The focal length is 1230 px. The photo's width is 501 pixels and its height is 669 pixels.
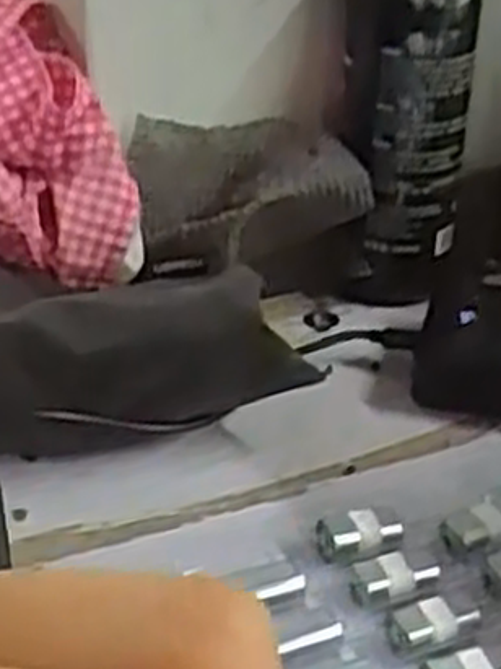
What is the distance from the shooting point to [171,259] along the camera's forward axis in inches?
21.05

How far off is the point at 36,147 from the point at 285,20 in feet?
0.435

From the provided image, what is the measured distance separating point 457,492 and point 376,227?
154mm

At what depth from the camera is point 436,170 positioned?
54.7cm

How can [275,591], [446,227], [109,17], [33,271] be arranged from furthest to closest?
[446,227] > [33,271] > [109,17] > [275,591]

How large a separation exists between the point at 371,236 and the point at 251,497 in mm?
155

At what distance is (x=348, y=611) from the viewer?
393 millimetres

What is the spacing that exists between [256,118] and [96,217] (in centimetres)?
9.7

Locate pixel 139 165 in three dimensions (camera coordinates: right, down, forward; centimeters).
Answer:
(-4.8, -7.2, 53.7)

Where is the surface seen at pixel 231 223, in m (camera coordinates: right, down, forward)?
(-0.008, -0.046, 0.525)

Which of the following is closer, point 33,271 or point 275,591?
point 275,591

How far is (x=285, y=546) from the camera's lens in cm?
42.0

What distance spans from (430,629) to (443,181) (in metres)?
0.235

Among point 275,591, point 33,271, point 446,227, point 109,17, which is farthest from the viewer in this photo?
point 446,227

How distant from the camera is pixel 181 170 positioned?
54.6 centimetres

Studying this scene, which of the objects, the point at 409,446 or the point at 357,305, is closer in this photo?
the point at 409,446

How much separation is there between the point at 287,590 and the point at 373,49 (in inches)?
9.67

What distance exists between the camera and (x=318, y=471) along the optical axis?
1.531ft

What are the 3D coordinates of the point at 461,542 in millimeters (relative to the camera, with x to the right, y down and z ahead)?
(73, 72, 421)

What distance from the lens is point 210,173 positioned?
55.1 cm

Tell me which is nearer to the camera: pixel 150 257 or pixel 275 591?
pixel 275 591

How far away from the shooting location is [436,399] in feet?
1.666

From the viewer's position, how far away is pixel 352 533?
42.1 cm
